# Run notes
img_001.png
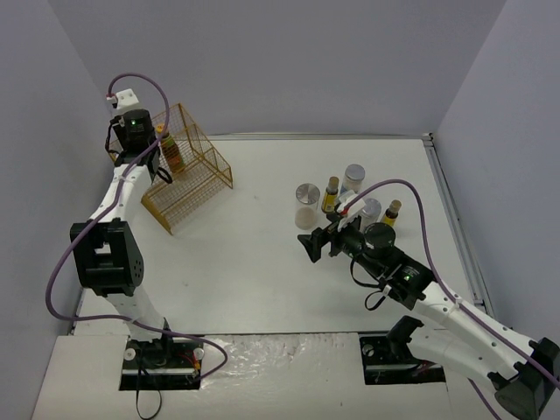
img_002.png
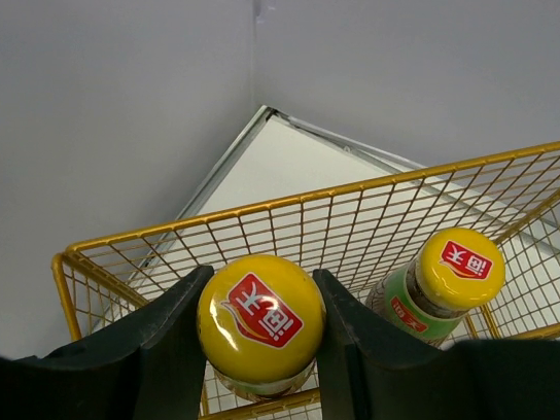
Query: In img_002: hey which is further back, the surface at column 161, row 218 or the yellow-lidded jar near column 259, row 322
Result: surface at column 161, row 218
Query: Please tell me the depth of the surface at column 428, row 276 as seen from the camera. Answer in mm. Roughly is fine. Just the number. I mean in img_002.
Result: 162
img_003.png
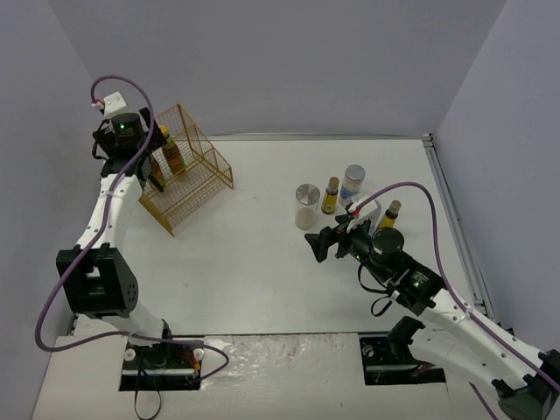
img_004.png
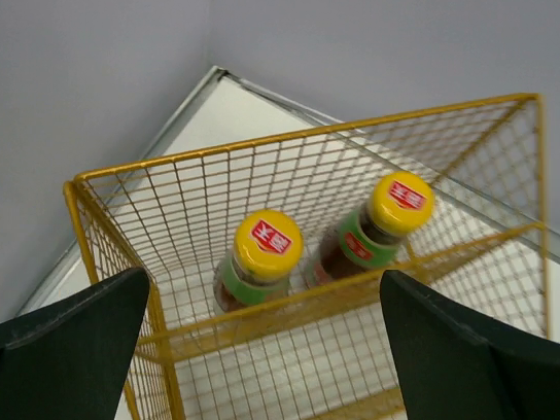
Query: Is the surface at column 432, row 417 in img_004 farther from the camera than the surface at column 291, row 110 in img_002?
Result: no
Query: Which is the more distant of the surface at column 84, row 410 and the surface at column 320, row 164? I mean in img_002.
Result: surface at column 320, row 164
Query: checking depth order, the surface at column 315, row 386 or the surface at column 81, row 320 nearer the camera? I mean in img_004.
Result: surface at column 81, row 320
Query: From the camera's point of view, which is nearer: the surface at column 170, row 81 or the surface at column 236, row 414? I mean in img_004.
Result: surface at column 236, row 414
